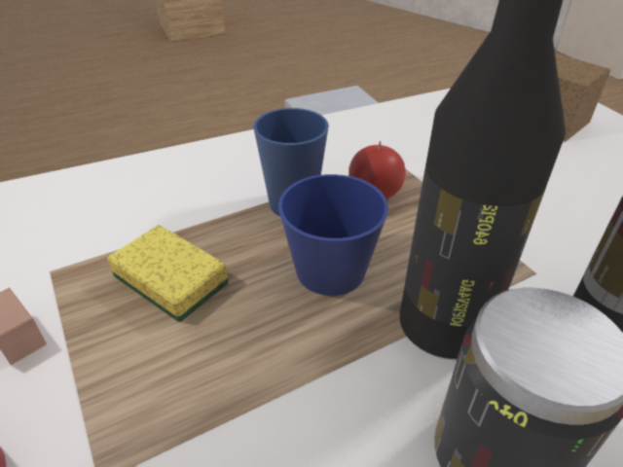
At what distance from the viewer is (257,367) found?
1.291ft

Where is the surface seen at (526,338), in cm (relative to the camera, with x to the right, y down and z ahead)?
(11.0, 5.4, 26.3)

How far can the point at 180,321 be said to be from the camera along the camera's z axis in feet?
1.397

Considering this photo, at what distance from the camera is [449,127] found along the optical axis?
294 mm

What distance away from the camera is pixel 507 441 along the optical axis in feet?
0.854

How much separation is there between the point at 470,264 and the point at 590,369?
4.01 inches

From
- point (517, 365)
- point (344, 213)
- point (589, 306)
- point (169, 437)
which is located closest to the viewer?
point (517, 365)

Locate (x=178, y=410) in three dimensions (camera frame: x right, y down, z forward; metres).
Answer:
(-0.095, 0.126, 0.366)

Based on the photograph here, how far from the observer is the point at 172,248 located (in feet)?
1.508

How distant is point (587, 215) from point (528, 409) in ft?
1.196

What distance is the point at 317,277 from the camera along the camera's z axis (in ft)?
1.418

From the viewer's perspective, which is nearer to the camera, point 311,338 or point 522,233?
point 522,233

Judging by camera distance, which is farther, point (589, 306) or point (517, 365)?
point (589, 306)

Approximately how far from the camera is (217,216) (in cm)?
53.6

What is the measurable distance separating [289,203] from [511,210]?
0.197m

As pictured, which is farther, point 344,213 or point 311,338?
point 344,213

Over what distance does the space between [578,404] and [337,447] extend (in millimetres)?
167

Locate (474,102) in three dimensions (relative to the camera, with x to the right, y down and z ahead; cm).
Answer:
(8.9, -7.2, 28.1)

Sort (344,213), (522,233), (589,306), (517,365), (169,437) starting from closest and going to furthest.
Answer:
(517,365) < (589,306) < (522,233) < (169,437) < (344,213)

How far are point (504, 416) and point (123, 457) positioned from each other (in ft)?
0.800

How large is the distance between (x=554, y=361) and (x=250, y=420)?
0.680ft

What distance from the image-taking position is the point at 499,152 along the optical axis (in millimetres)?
280

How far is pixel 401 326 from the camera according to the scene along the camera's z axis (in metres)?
0.423
